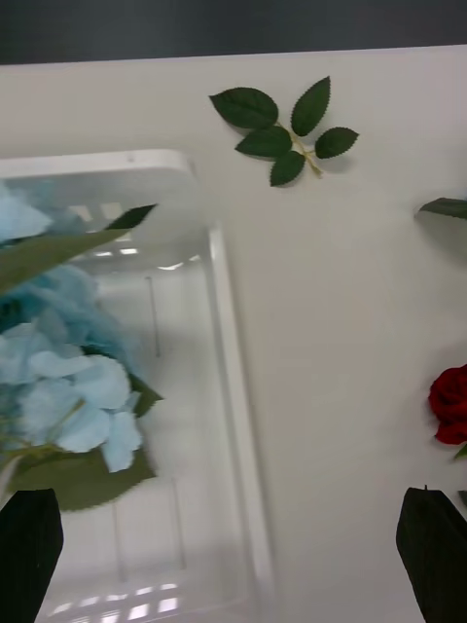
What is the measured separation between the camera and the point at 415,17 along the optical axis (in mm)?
458

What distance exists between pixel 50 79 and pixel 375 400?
0.460 metres

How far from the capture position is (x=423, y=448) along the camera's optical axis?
1.197 ft

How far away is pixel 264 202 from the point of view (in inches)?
15.37

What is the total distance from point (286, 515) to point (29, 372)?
0.253 meters

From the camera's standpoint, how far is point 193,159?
15.36 inches

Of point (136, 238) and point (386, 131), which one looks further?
point (386, 131)

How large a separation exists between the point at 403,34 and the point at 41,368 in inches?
21.03

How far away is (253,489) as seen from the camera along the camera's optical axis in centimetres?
30.6

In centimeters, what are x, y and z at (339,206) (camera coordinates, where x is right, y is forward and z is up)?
(11.3, 39.9, 11.0)

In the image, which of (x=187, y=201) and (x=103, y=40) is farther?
(x=103, y=40)

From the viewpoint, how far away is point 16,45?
394 millimetres

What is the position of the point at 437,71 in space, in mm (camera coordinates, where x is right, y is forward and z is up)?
(242, 444, 283)

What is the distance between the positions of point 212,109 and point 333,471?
1.258 ft

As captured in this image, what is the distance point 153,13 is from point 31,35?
0.435ft

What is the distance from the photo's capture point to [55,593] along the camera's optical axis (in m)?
0.302

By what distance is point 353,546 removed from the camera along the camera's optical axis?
0.342 m

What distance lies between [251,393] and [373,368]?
123 mm

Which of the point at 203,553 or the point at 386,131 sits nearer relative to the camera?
the point at 203,553

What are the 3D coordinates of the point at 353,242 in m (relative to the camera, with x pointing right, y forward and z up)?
(0.126, 0.394, 0.071)

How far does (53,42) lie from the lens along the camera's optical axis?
0.400 metres
